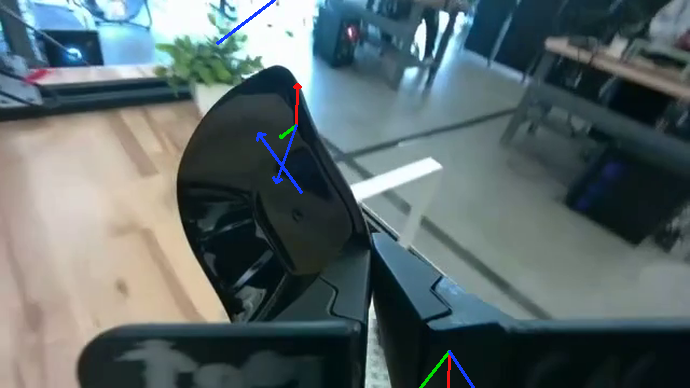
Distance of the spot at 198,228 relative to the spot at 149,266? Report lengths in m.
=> about 0.278 m
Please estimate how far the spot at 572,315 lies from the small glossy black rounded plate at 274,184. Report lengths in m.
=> about 1.913 m
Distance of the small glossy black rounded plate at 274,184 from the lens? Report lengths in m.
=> about 0.124 m
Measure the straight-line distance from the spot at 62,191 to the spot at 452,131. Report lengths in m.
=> about 2.891 m
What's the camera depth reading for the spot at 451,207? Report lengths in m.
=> about 2.082 m
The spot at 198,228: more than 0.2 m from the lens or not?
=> no
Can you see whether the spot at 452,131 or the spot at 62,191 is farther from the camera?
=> the spot at 452,131
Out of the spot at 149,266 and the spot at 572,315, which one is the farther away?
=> the spot at 572,315
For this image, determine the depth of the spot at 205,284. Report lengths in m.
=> about 0.363 m
